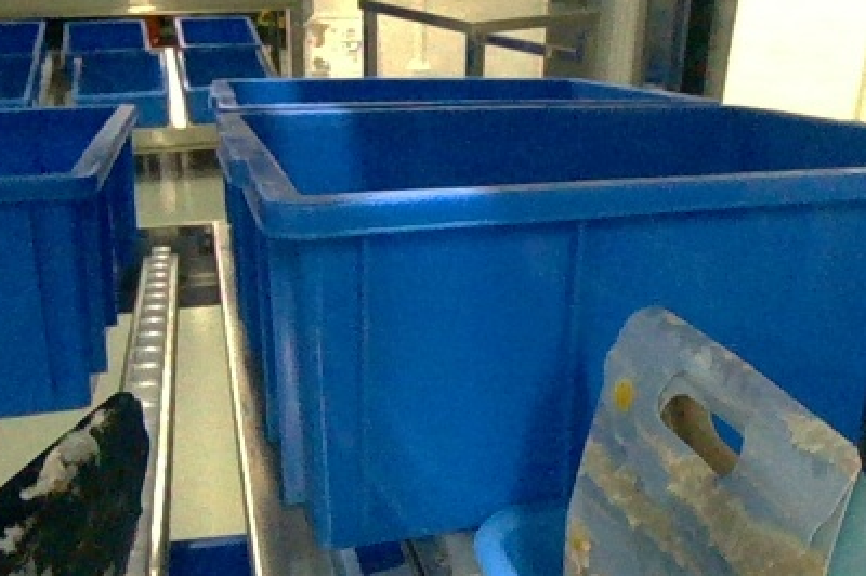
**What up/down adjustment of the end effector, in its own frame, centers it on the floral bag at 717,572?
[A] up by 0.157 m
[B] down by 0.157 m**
[B]

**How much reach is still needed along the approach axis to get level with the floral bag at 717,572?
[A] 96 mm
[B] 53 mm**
[A]

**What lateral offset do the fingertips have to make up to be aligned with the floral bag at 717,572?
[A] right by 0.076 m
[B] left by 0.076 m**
[A]

